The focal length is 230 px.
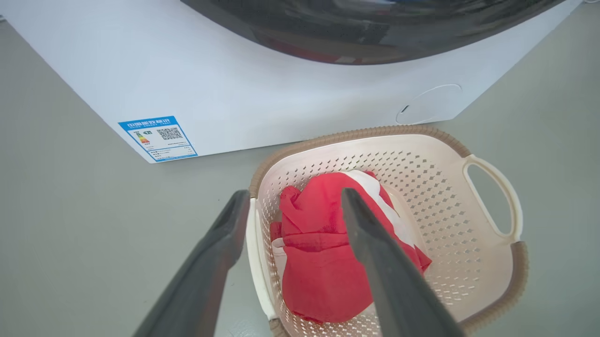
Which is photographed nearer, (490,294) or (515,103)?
(490,294)

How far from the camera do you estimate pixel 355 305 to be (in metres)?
0.26

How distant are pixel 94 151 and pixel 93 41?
0.987 feet

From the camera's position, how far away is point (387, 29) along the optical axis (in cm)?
20.1

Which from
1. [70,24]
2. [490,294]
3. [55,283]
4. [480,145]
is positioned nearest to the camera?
[70,24]

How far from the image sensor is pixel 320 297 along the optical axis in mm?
261

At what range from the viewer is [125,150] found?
409mm

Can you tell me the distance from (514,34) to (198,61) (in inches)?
15.15

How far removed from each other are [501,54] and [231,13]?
0.37 metres

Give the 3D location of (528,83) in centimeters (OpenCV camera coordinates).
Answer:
(61.6, -20.8, 58.5)

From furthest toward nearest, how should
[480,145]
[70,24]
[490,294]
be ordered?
1. [480,145]
2. [490,294]
3. [70,24]

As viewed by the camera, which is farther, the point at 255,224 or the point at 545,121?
the point at 545,121

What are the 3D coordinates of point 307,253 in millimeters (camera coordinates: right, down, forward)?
(11, 113, 279)

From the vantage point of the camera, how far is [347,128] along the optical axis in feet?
1.37

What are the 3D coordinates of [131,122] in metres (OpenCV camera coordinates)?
(-0.213, -0.050, 0.289)

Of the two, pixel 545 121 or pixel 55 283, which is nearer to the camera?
pixel 55 283

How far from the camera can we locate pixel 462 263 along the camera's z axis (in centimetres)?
30.5

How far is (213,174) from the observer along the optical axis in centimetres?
40.0

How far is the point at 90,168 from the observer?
0.39 m

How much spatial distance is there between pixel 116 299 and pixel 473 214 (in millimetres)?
505

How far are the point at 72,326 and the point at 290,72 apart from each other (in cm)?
44.9

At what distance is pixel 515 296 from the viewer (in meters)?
0.22

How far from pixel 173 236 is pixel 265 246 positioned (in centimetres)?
19.1
